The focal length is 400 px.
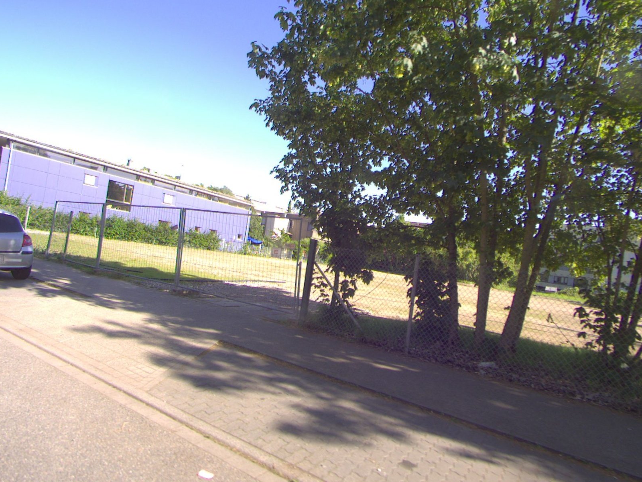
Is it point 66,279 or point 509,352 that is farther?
point 66,279

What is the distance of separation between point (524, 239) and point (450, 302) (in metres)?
2.01

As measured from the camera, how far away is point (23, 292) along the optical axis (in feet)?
25.1

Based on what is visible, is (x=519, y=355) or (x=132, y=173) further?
(x=132, y=173)

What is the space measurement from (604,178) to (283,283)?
11.4 m

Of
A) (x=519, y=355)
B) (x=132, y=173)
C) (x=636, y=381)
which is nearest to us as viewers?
(x=636, y=381)

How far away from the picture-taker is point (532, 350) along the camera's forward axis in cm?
665

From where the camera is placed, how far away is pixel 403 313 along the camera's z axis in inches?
484

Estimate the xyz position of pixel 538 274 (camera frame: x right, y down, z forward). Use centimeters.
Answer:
(366, 54, 662)

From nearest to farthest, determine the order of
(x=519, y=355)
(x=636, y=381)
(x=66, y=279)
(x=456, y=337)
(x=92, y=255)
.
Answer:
1. (x=636, y=381)
2. (x=519, y=355)
3. (x=456, y=337)
4. (x=66, y=279)
5. (x=92, y=255)

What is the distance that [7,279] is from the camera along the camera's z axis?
8.95 m

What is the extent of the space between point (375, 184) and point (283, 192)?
2.30 m

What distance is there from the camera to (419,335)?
23.3 feet

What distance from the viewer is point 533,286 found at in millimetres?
6550

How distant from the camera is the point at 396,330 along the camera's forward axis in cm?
754

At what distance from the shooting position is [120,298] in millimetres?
8036

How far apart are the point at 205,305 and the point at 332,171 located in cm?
397

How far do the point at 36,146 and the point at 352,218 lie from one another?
1462 inches

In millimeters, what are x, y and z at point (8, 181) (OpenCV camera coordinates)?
(-25932, -4714, 33228)

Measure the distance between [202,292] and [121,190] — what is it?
39208mm

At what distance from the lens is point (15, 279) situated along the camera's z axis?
29.0 feet

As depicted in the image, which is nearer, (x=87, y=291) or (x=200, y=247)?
(x=87, y=291)

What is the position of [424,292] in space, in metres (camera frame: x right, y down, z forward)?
(1.87, 0.89, 7.10)
